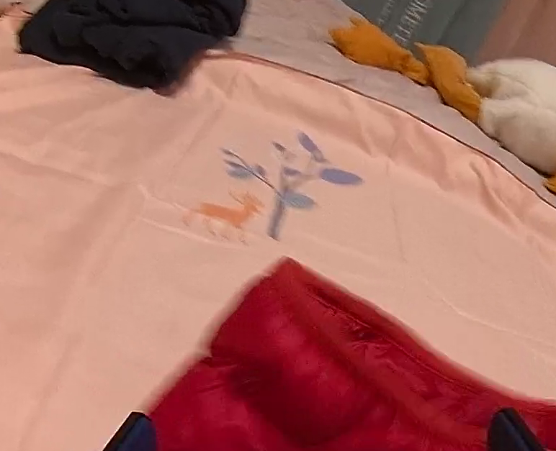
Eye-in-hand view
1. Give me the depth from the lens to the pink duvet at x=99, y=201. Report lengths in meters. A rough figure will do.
0.35 m
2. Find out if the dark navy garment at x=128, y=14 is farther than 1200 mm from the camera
no
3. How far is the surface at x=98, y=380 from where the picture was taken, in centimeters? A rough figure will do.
23 cm
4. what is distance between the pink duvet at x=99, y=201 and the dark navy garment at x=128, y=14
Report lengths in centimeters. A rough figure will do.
30 cm
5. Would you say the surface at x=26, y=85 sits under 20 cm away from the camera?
no
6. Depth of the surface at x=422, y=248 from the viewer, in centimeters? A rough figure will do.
46 cm
